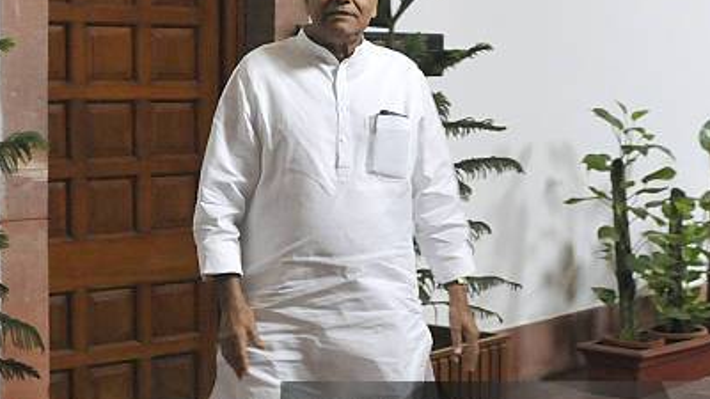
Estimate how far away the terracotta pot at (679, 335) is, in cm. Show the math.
Edges: (649, 333), (709, 333)
Physical size ≈ 27.2 cm
Size in the image = 709 - 649 = 60 px
Focal length ≈ 1580 px
Distance = focal length · physical size / size in the image = 1580 · 27.2 / 60 = 716.3 cm
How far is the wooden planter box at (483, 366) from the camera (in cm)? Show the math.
Edges: (430, 358), (511, 356)
Physical size ≈ 29.4 cm
Size in the image = √((511 - 430)² + (358 - 356)²) = 81 px
Distance = focal length · physical size / size in the image = 1580 · 29.4 / 81 = 573.5 cm
